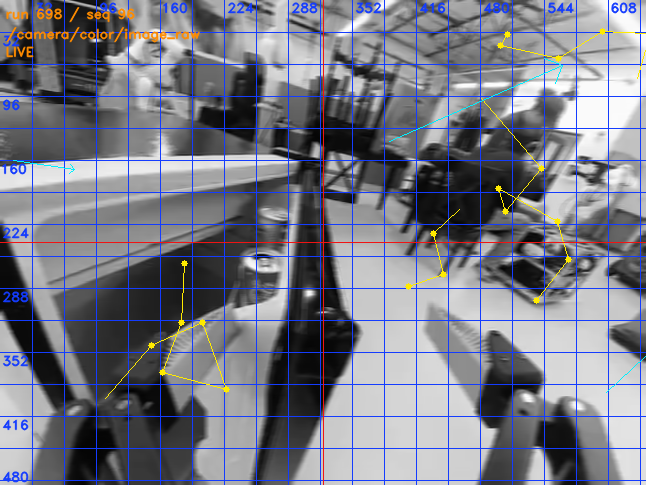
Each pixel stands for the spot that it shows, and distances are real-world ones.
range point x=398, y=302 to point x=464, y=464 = 0.85 m
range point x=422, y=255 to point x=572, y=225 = 1.32 m
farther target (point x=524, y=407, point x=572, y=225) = point x=572, y=225
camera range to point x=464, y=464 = 0.82 m
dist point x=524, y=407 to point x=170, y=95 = 2.94 m
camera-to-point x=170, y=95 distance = 2.13 m
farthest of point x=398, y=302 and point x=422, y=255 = point x=422, y=255
